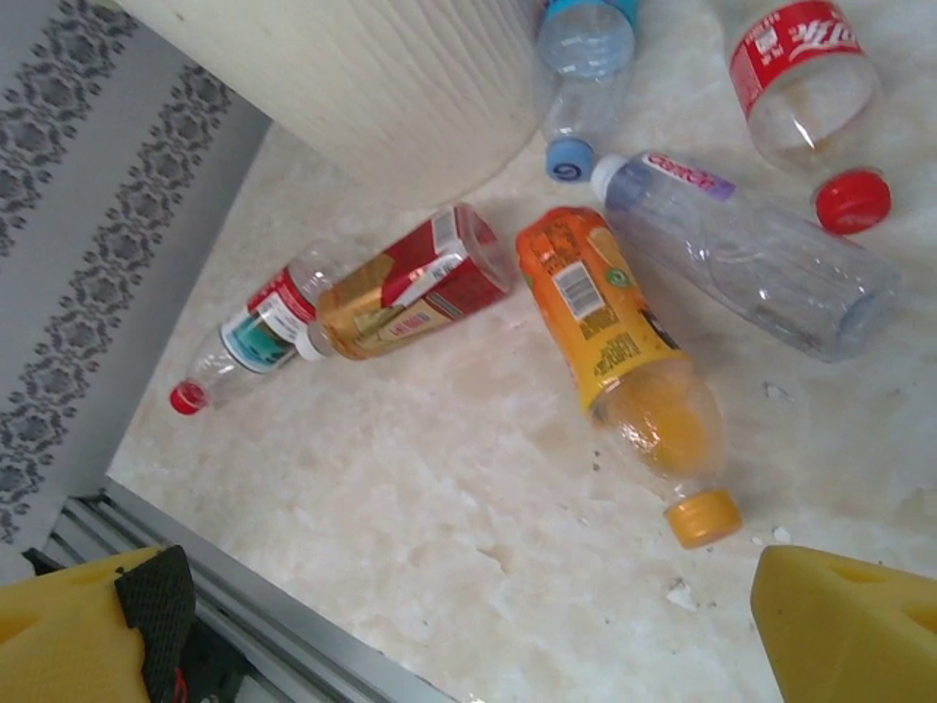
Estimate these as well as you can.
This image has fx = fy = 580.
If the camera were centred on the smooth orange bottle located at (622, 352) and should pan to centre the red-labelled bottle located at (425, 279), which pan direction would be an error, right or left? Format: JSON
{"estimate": "right"}
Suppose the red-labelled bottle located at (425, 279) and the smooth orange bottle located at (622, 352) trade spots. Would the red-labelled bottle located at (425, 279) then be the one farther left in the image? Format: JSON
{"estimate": "no"}
